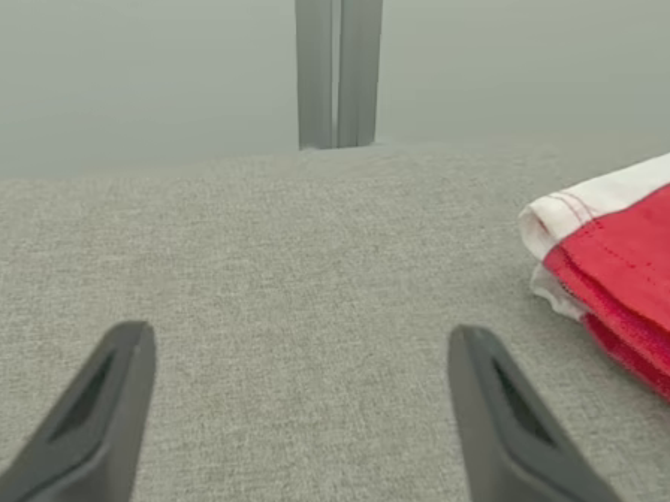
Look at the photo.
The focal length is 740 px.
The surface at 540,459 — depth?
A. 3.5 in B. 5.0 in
A.
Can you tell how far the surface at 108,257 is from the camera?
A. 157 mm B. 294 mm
B.
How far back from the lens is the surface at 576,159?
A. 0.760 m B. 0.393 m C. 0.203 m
B.
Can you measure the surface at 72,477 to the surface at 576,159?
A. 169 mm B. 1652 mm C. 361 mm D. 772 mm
C.
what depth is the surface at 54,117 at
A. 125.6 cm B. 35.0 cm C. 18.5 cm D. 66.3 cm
D.
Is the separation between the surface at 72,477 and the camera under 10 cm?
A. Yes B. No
A.
